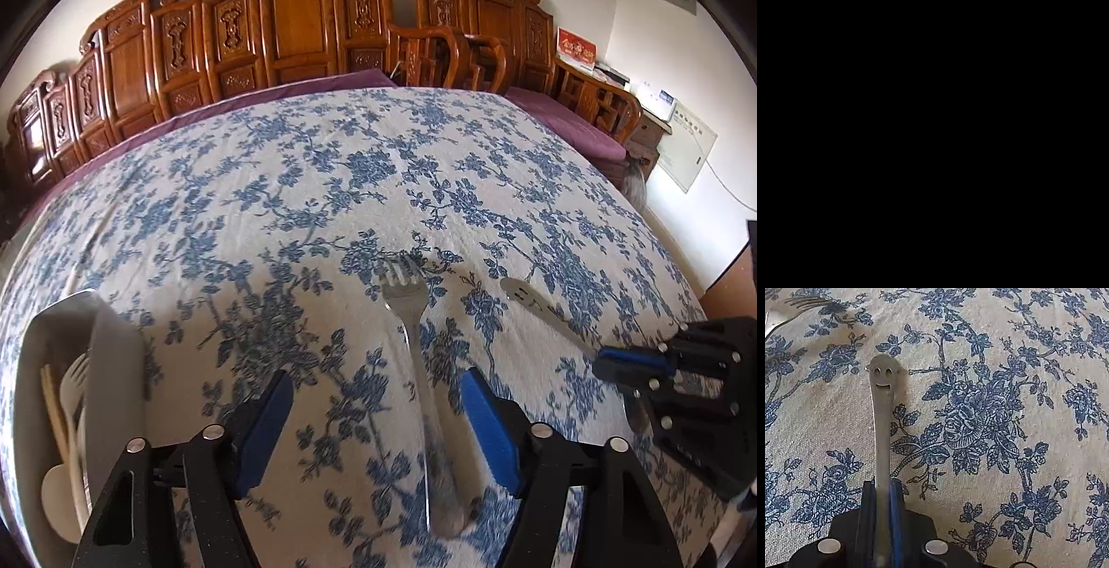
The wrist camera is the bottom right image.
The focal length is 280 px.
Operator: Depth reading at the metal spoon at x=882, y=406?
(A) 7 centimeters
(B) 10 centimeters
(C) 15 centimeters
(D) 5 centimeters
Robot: C
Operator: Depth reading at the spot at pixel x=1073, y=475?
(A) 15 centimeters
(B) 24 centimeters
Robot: A
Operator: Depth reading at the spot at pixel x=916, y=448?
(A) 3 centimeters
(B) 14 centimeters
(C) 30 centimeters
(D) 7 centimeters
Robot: B
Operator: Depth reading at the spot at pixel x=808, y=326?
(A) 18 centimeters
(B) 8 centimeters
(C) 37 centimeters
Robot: A
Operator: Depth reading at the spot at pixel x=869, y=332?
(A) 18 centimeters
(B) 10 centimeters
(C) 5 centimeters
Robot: A
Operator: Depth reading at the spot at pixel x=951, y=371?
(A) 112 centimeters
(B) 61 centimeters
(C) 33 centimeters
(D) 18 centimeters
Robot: D
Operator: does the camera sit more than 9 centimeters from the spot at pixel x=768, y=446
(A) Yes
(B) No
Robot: A
